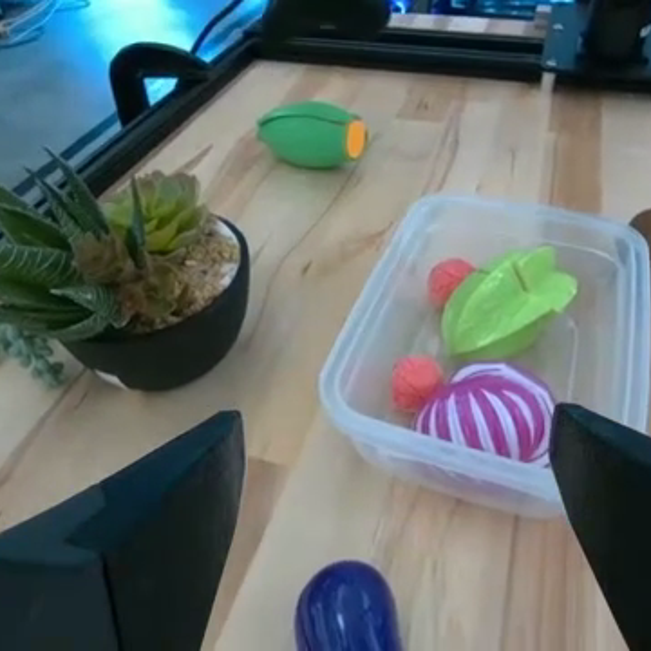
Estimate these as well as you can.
Keeping the tupperware at pixel (x=590, y=355) visible while masking the purple eggplant at pixel (x=344, y=613), from which side of the image should a card slide in: left or right?
left
If the camera may only move in a straight line, which of the tupperware at pixel (x=590, y=355) or the purple eggplant at pixel (x=344, y=613) is the longer trip to bump?
the tupperware
From the camera's view, which side of the tupperware at pixel (x=590, y=355) should you push, right or left, to slide it away from the striped purple-white fruit at pixel (x=489, y=409)?
left
Coming at the striped purple-white fruit at pixel (x=489, y=409) from the side opposite the purple eggplant at pixel (x=344, y=613): is that the right or left in the camera image?
right
Which way does the plant pot at pixel (x=156, y=360) travel if it's shoved outward, away from the photo's middle, right or left?
left
If you set aside whichever of the tupperware at pixel (x=590, y=355) and the purple eggplant at pixel (x=344, y=613) is farther from the camera, is the tupperware at pixel (x=590, y=355) what remains?
no
